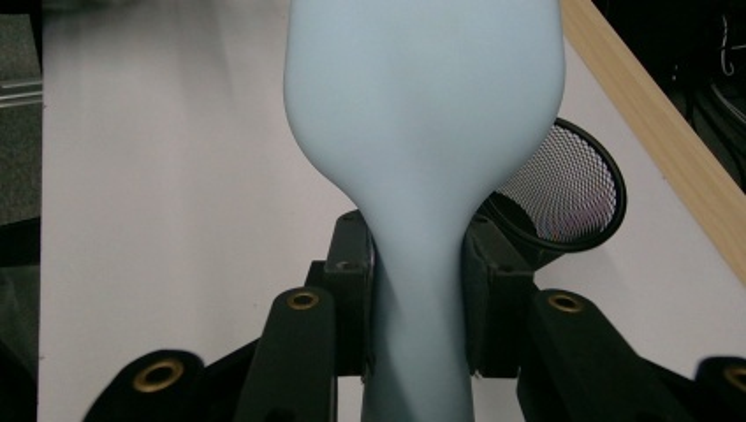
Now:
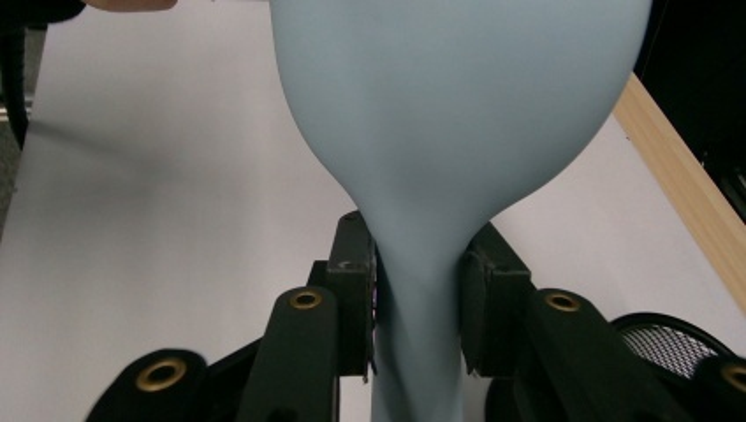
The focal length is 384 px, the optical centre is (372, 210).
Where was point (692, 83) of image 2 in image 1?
out of view
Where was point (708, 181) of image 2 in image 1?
[631, 58]
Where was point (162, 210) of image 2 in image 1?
[163, 112]
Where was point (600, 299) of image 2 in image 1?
hidden
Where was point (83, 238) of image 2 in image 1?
[104, 137]
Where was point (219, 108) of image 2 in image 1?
[197, 31]
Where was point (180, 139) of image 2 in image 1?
[168, 59]
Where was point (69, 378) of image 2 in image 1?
[112, 231]
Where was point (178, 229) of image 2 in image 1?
[178, 125]
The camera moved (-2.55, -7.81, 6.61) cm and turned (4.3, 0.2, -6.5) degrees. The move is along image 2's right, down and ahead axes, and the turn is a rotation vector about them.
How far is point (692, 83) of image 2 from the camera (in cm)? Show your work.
Same point in image 1: out of view, so can't triangulate
Estimated depth ≈ 106.9 cm
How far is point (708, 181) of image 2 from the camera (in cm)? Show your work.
Same point in image 1: (631, 58)
Lens distortion: small
With the camera's turn undone = (631, 58) rotated by (-4.3, -0.2, 6.5) degrees = (637, 120)
Shift in x = 637 − 708 = -71 px
Pixels from centre = 637 − 372 = 265 px
Depth = (focal length × move right − pixels from centre × move ahead) / shift = (384 × (-2.55) − 265 × 6.61) / (-71) = (-979.2 − 1751.65) / (-71) = -2730.85 / (-71) = 38.5 cm
